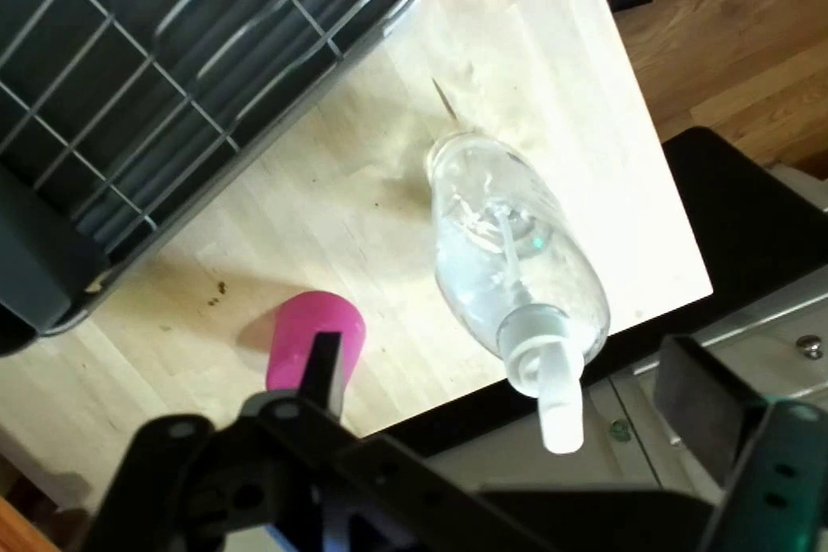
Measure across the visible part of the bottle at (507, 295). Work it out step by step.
Actual size ≈ 7.0 cm
Edges: (460, 321), (584, 255)
Size in pixels = sqrt((584 - 460)^2 + (321 - 255)^2) = 140 px
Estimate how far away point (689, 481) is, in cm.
78.6
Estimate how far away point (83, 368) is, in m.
0.524
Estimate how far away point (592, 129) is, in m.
0.412
